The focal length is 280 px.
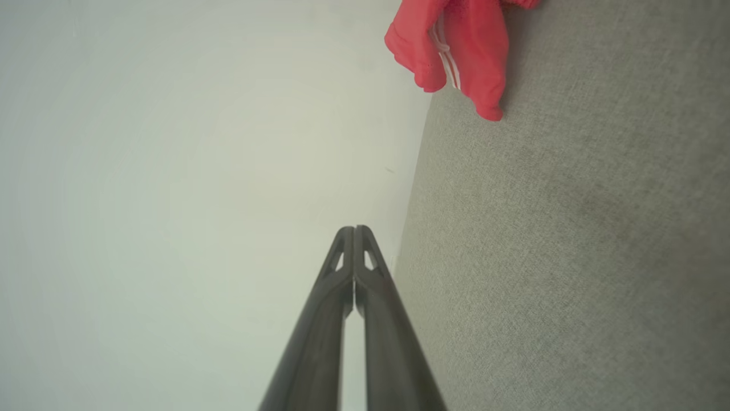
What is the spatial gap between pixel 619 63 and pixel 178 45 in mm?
576

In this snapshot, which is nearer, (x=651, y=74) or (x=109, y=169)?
(x=651, y=74)

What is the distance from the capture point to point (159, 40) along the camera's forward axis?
1.434 feet

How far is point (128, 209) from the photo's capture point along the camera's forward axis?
0.560 metres

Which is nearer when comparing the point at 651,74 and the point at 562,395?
the point at 651,74

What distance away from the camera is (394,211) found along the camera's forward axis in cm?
62.2

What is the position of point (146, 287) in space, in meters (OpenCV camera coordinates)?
(-0.523, 0.143, 0.651)

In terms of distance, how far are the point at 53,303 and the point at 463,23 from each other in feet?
3.133

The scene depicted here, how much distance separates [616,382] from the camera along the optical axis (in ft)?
0.395

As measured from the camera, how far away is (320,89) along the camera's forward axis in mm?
493

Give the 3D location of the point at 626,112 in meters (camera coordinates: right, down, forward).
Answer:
(0.117, -0.052, 0.121)

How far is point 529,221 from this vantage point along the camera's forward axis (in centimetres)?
17.4

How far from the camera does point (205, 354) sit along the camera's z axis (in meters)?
0.739

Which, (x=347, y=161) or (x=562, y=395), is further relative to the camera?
(x=347, y=161)

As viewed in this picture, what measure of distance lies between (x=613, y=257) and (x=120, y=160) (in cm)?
71.3

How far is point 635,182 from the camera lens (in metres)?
0.117

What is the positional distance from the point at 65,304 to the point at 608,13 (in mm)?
972
